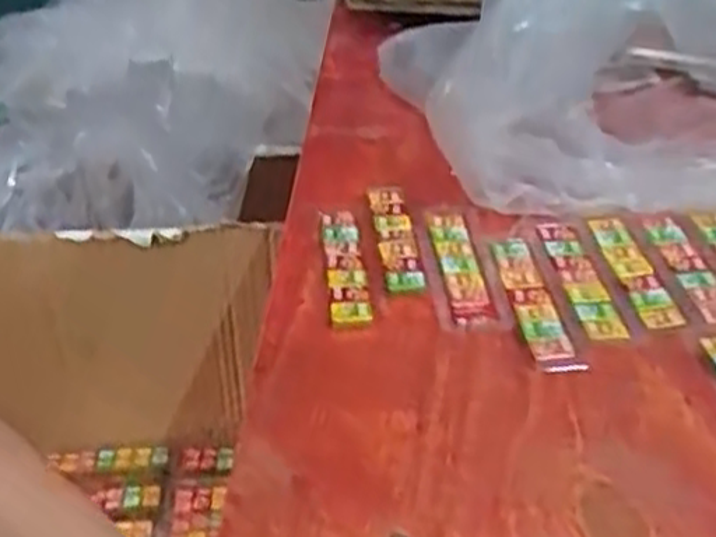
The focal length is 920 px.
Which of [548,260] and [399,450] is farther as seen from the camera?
[548,260]

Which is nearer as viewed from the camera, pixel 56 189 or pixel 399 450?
pixel 399 450

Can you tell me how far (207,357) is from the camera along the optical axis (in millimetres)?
865

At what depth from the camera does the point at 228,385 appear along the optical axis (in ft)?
2.874

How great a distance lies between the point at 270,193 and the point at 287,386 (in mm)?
660

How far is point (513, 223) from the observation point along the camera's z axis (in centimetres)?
65.4

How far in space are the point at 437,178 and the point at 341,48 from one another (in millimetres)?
252

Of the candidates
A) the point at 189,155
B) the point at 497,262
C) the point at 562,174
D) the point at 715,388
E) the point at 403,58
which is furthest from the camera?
the point at 189,155

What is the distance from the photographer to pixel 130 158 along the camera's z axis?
1.062 meters

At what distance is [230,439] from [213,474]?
0.037m

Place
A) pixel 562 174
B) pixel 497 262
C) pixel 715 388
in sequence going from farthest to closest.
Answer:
1. pixel 562 174
2. pixel 497 262
3. pixel 715 388

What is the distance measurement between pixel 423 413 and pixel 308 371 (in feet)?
0.239

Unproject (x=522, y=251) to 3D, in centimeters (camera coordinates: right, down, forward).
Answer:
(11.0, -1.2, 62.1)

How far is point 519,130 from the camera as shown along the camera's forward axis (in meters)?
0.704

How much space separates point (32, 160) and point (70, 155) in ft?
0.205

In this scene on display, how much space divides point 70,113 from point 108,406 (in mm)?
439

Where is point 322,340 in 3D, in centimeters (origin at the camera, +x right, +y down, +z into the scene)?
(-2.2, 4.4, 56.8)

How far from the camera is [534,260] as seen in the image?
2.021 feet

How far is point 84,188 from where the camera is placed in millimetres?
1133

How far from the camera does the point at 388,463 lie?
1.601 ft

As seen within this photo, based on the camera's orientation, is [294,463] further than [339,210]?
No

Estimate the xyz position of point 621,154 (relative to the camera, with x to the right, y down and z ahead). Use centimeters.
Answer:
(18.3, -7.9, 64.2)

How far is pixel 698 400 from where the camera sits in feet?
1.747
